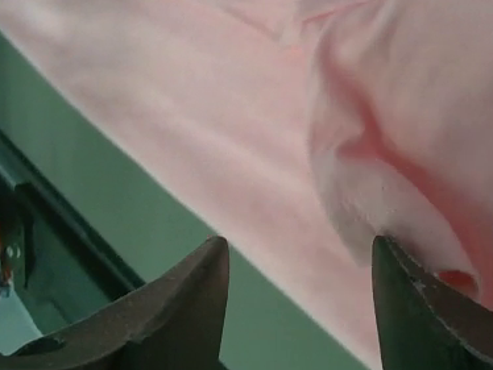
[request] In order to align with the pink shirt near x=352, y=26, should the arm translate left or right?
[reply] Right
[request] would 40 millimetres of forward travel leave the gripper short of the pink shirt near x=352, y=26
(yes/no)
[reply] Yes
